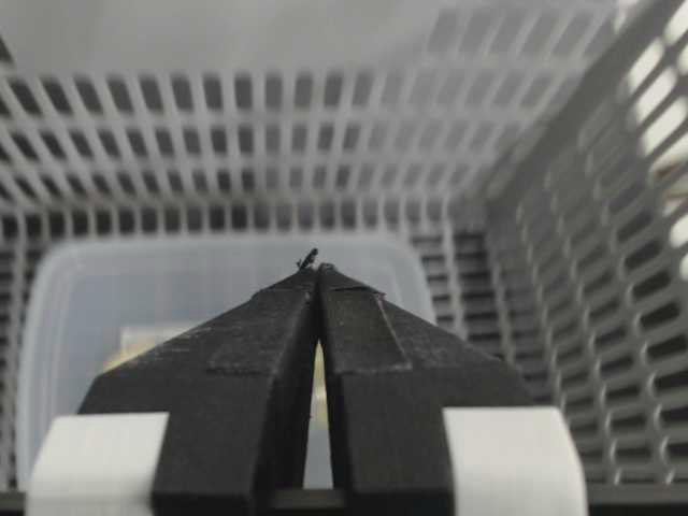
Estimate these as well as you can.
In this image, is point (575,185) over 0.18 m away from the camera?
Yes.
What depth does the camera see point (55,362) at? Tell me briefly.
The distance from the camera to point (55,362) is 0.347 m.
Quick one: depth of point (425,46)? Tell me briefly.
Point (425,46) is at a depth of 0.334 m.
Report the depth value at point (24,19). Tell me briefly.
Point (24,19) lies at roughly 0.303 m from the camera.
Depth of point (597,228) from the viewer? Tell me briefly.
From the lens, point (597,228) is about 0.351 m away.
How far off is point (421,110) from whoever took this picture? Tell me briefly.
Measured from the camera, point (421,110) is 0.380 m away.
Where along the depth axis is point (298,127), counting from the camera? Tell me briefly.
Point (298,127) is at a depth of 0.385 m.
